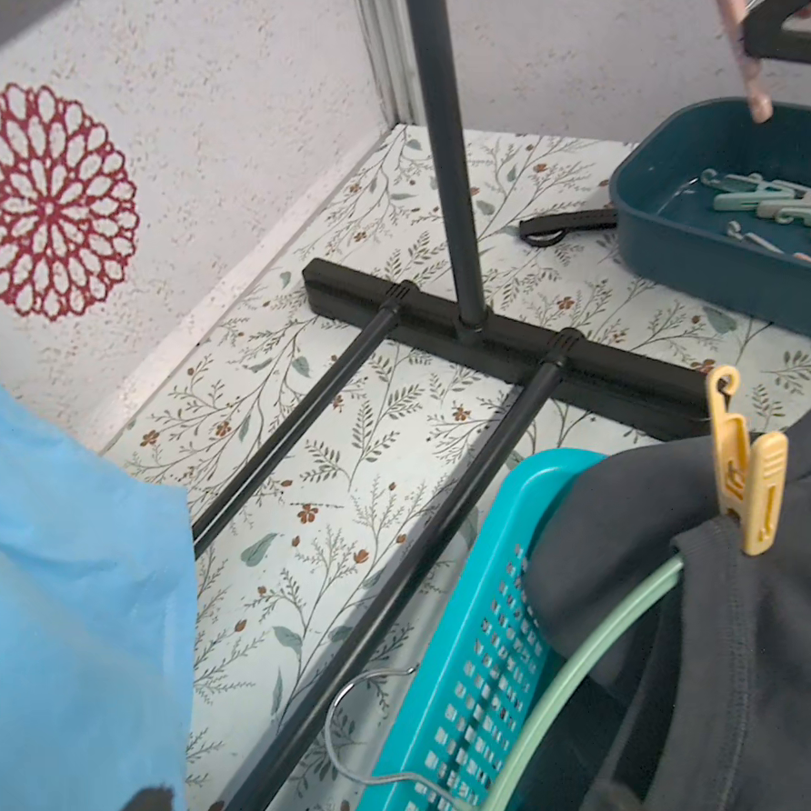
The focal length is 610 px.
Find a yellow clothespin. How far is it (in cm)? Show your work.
Pixel: (749, 465)
Edge pixels: (715, 463), (786, 455)
Size in the image = sqrt((786 - 715)**2 + (463 - 455)**2) = 71 px
Physical size ~ 2.9 cm
Depth = focal length * physical size / size in the image = 610 * 2.9 / 71 = 24.9 cm
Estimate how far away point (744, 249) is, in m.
0.425
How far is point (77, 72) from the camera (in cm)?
47.2
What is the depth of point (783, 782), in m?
0.206
